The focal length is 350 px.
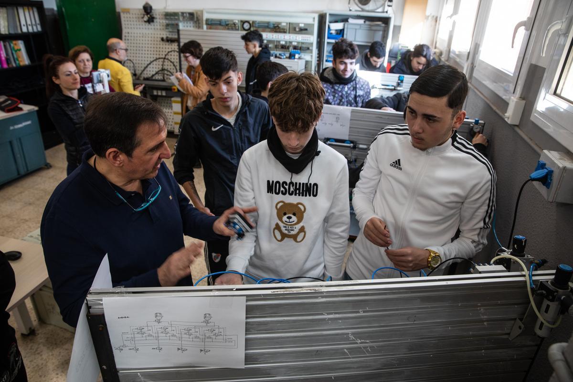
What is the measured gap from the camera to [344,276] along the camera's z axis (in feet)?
5.43

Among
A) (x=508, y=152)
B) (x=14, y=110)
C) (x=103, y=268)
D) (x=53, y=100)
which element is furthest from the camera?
(x=14, y=110)

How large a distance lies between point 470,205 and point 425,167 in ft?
0.63

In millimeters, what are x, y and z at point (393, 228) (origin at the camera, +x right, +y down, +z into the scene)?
(401, 142, 1323)

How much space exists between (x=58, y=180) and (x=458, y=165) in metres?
4.27

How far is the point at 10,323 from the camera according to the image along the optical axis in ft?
7.29

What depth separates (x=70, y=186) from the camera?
0.99 metres

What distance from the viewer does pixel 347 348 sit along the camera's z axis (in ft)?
2.49

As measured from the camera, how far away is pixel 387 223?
1.33 meters

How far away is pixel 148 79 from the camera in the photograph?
18.1 feet

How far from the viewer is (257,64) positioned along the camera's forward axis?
4.02m

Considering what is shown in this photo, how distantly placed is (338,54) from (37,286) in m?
2.41

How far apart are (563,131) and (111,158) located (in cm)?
134

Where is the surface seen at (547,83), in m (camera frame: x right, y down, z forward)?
(0.92, -0.38, 1.24)

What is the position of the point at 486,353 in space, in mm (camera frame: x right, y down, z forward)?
(463, 377, 821)

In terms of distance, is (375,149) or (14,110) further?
(14,110)

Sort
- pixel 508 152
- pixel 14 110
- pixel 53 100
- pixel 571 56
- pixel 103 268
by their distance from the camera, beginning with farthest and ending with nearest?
pixel 14 110
pixel 53 100
pixel 508 152
pixel 571 56
pixel 103 268

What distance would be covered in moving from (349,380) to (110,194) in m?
0.80

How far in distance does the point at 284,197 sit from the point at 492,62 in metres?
1.75

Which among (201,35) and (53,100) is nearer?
(53,100)

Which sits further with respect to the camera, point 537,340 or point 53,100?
point 53,100

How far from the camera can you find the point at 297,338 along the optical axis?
74 centimetres

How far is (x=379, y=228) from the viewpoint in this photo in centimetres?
122
